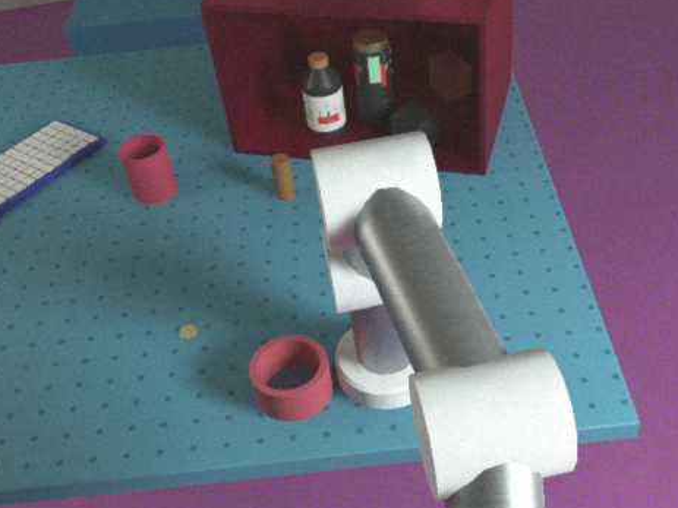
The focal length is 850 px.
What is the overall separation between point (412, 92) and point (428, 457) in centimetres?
98.0

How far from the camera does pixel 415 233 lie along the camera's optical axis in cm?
70.0

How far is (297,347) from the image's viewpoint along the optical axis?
1.04 metres

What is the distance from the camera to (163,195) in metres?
1.34

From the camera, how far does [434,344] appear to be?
639 mm

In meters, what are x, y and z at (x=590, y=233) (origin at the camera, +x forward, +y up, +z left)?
(2.230, 0.055, -0.673)

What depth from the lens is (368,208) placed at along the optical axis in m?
0.73

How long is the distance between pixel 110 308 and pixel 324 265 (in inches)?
11.72

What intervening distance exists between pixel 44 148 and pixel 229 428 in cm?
70.4

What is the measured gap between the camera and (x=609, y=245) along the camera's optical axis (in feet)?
7.18

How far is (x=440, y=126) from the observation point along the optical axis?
1.40 m

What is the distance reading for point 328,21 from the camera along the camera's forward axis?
1.53 m

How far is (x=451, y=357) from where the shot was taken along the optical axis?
62.7 centimetres

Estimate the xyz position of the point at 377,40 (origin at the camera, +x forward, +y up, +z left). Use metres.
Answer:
(1.335, 0.337, -0.060)

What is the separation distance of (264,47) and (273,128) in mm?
144

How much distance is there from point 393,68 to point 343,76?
0.304 ft

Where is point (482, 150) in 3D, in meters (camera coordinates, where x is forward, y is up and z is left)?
(1.276, 0.158, -0.218)
